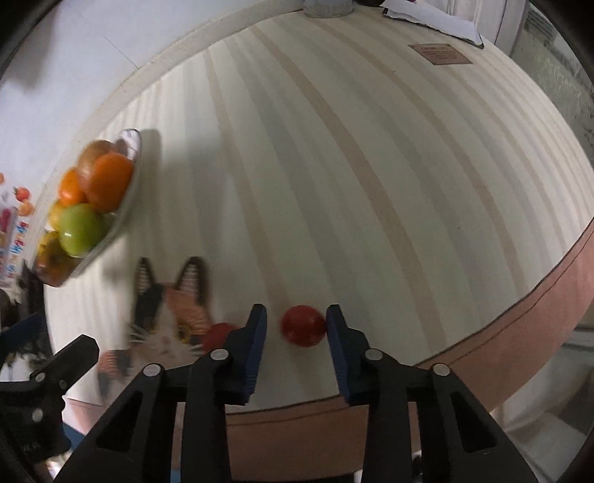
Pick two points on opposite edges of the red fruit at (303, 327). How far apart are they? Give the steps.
Actual size: about 2.4 cm
Edges: (303, 304), (303, 347)
Size in the image = 347 - 304 = 43 px
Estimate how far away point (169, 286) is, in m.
0.168
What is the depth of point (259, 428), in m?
0.131
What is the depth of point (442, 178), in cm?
13.1
